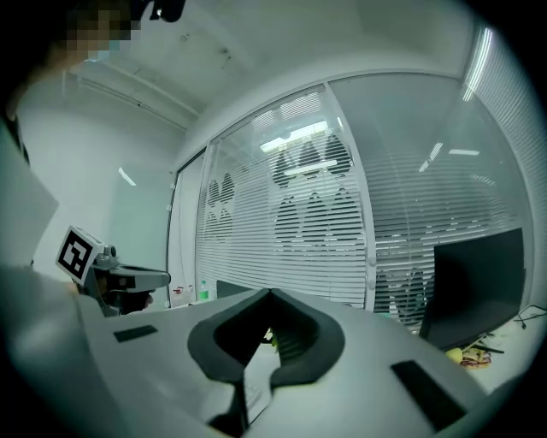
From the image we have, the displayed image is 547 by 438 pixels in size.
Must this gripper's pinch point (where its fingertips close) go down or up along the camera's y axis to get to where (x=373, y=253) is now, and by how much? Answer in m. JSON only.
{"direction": "down", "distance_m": 0.068}

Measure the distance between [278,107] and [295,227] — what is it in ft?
3.08

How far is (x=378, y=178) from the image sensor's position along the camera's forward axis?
1.496 feet

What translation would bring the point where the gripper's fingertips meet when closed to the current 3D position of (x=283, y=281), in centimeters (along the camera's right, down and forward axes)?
(5.4, 25.0, 51.9)

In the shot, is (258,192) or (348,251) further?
(258,192)

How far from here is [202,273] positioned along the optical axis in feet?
3.15

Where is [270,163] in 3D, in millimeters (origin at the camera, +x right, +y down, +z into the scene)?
(-23, -373, 787)

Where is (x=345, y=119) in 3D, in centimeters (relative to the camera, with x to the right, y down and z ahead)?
(38.0, -54.5, 52.7)

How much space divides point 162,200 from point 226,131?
1.24 m

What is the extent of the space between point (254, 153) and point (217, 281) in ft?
3.04

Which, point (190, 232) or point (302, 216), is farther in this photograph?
point (190, 232)

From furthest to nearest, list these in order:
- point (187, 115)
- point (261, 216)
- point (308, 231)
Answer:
1. point (187, 115)
2. point (261, 216)
3. point (308, 231)

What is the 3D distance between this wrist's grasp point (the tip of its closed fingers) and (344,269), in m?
0.52

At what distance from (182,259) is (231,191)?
1.27 m

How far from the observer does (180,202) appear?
1482mm

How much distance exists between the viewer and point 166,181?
1.46m

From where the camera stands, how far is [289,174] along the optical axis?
716 mm

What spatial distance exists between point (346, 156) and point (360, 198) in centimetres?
23.5

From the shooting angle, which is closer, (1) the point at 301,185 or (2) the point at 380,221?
(2) the point at 380,221

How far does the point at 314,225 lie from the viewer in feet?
1.99

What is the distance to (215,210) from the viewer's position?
1.00m

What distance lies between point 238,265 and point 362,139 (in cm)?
100.6

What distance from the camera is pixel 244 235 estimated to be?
31.92 inches

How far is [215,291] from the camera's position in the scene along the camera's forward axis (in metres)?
0.84

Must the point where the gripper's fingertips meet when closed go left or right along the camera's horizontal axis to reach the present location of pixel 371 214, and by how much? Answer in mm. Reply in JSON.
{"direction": "right", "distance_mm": 388}

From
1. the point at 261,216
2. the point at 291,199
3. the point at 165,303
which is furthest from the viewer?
the point at 165,303

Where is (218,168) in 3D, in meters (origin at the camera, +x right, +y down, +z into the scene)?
(-0.501, -0.482, 1.058)
